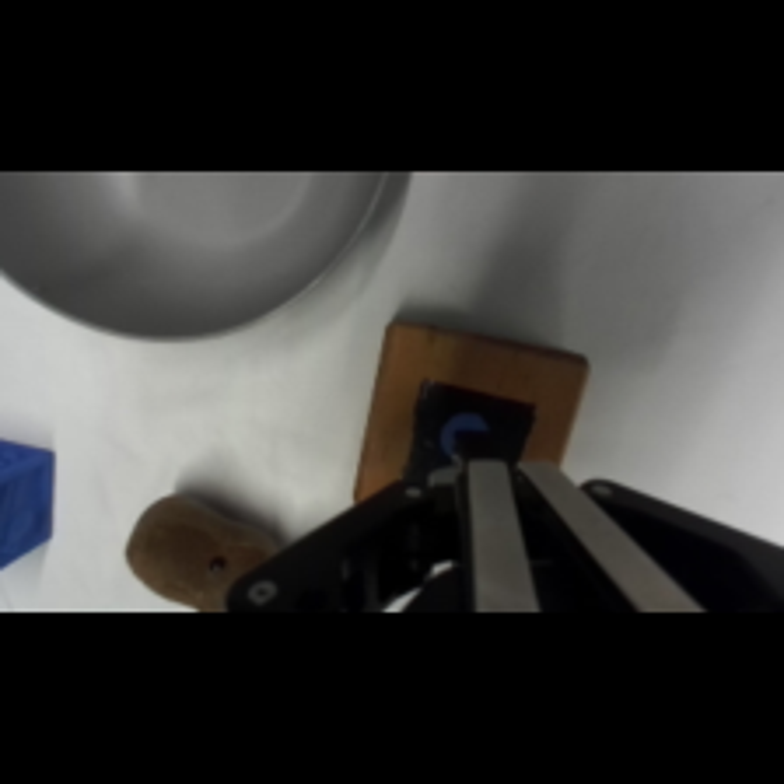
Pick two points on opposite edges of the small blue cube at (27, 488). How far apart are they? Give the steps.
True size ≈ 5.7 cm
Edges: (27, 551), (28, 449)
Apparent size = sqrt((28 - 27)^2 + (551 - 449)^2) = 102 px
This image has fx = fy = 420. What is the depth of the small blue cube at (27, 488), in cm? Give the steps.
Depth = focal length * true size / apparent size = 420 * 5.7 / 102 = 23.5 cm
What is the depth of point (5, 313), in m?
0.223
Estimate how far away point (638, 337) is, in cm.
20.9
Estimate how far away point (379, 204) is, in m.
0.202
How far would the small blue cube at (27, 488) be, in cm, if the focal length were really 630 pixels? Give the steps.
Depth = focal length * true size / apparent size = 630 * 5.7 / 102 = 35.2 cm
